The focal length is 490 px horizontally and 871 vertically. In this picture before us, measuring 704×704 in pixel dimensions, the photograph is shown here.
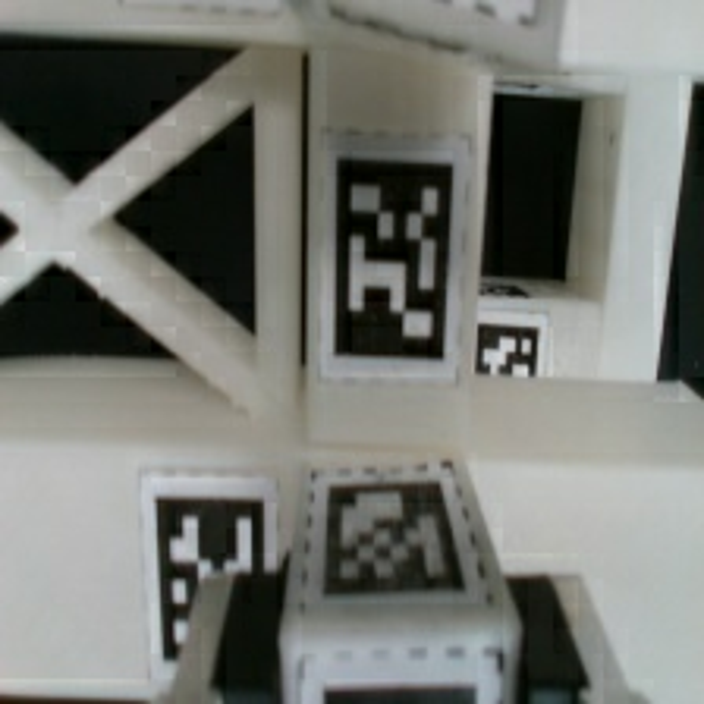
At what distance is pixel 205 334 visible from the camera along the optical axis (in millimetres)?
100

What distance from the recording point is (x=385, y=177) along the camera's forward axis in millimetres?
87

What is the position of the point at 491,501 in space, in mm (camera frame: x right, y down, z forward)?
(26, 17, 96)

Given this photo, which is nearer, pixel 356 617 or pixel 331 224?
pixel 356 617

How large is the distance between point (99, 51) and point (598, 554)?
0.177 m

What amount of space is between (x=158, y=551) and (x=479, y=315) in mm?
108

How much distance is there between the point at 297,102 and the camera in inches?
3.64

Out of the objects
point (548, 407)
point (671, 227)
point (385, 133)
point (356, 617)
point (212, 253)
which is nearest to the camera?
point (356, 617)

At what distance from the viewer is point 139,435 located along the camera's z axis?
94 millimetres

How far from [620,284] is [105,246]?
0.152m

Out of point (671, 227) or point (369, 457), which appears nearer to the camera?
point (369, 457)

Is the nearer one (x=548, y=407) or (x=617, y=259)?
(x=548, y=407)

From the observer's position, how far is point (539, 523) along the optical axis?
0.097m

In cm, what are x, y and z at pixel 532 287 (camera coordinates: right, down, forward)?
(6.4, -1.2, 18.0)

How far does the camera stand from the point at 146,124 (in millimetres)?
179

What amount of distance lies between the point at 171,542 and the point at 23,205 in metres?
0.045

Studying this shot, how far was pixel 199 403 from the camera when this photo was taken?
0.338 ft

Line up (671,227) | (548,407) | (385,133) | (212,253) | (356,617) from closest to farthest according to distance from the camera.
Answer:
1. (356,617)
2. (385,133)
3. (548,407)
4. (671,227)
5. (212,253)

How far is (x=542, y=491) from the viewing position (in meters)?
0.096

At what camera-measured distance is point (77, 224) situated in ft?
0.311

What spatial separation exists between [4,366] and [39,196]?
0.030 m

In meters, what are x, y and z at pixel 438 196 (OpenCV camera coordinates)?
(0.014, -0.015, 0.087)

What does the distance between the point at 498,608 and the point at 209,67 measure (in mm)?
152
